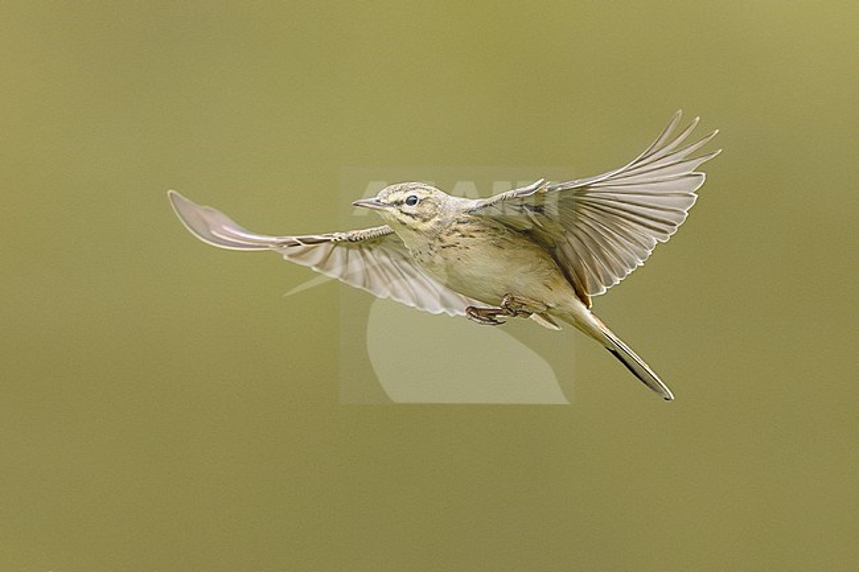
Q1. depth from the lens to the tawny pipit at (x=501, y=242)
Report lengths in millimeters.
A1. 756mm

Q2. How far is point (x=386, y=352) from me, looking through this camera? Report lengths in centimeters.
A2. 89.1cm

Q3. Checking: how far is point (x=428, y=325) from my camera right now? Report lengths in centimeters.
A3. 89.0cm

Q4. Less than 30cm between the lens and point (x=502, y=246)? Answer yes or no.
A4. no

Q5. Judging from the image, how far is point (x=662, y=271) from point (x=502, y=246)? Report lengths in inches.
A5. 12.5in

